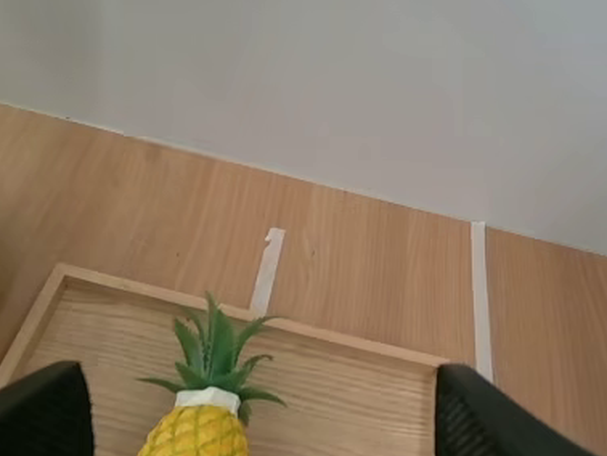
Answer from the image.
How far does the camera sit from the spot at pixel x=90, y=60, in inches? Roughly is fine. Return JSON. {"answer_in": 18}
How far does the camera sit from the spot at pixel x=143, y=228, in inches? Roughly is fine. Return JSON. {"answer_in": 18}
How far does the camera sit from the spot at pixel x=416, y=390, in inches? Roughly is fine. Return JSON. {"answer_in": 16}
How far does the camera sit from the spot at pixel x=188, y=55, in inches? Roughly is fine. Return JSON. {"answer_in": 18}
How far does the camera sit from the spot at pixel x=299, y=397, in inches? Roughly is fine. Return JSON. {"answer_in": 15}
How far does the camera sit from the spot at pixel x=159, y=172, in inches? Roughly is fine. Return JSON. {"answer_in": 20}
